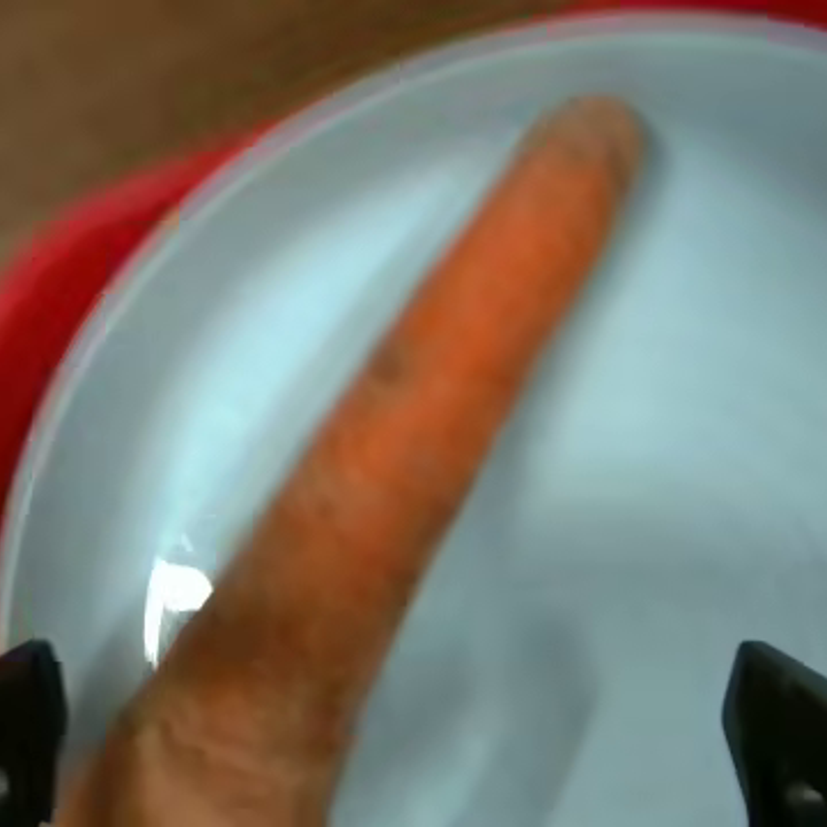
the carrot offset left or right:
left 21 mm
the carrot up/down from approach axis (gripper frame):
down 8 mm
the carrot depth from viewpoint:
98 mm
